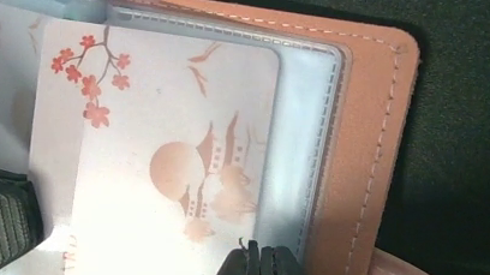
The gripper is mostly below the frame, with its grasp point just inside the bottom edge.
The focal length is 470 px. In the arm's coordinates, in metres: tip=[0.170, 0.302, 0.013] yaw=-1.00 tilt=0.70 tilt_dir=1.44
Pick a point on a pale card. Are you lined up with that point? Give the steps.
Pale card: at (168, 180)
Spot straight below the gripper: (261, 273)
Error right in the picture ≈ -0.023 m
Error up in the picture ≈ 0.017 m
Picture right, in the arm's axes = (cos(yaw), sin(yaw)) = (cos(-1.00), sin(-1.00)) = (0.540, -0.841)
Picture up, in the arm's axes = (-sin(yaw), cos(yaw)) = (0.841, 0.540)
Move = error right * picture right + error up * picture up = -0.023 * (0.540, -0.841) + 0.017 * (0.841, 0.540) = (0.002, 0.029) m
Goal = tip + move = (0.170, 0.302) + (0.002, 0.029) = (0.172, 0.331) m
Distance to move = sqrt(0.002^2 + 0.029^2) = 0.029 m
Lined up (within 0.02 m)? 0.029 >= 0.02, so no
